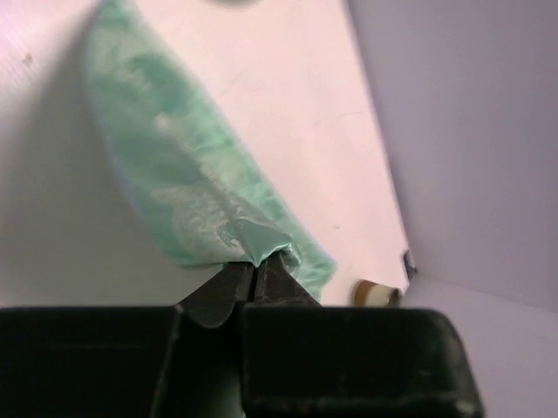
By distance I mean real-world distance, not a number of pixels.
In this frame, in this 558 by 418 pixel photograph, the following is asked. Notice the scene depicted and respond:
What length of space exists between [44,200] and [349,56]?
53.0 centimetres

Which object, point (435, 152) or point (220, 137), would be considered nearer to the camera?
point (220, 137)

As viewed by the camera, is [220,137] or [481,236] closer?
[220,137]

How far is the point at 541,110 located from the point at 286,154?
0.402 metres

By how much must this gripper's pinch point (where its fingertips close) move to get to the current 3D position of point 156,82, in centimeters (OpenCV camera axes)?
(-11.2, -14.8, 19.4)

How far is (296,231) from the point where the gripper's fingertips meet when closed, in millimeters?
425

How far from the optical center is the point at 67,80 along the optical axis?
31.4cm

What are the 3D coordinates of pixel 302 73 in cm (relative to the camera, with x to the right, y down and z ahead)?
(4.8, -21.7, 53.4)

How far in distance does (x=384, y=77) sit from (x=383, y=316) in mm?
701

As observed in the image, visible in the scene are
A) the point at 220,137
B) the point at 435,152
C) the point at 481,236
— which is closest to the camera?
the point at 220,137

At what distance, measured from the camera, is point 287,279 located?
3.89 inches

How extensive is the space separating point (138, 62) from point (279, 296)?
332 millimetres

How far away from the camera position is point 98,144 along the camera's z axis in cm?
34.0

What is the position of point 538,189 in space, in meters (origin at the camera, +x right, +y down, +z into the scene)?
(0.481, -0.041, 0.612)

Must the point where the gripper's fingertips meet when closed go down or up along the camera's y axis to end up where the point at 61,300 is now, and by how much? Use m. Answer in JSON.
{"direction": "down", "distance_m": 0.072}

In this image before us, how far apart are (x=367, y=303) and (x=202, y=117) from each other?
51.5 centimetres

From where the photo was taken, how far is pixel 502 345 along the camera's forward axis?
790mm

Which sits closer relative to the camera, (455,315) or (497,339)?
(497,339)

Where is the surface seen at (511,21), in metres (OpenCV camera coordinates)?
(0.335, -0.268, 0.475)

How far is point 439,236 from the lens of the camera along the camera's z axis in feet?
2.779

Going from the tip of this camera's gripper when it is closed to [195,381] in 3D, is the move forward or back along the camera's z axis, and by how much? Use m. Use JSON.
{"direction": "back", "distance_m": 0.101}

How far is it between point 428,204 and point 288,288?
795mm

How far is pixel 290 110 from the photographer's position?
1.731 ft

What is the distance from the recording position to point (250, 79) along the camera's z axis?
46.5 cm

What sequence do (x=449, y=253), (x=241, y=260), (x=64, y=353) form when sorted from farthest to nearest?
1. (x=449, y=253)
2. (x=241, y=260)
3. (x=64, y=353)

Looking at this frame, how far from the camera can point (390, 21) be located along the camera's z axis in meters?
0.573

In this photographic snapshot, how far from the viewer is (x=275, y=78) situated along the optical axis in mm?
496
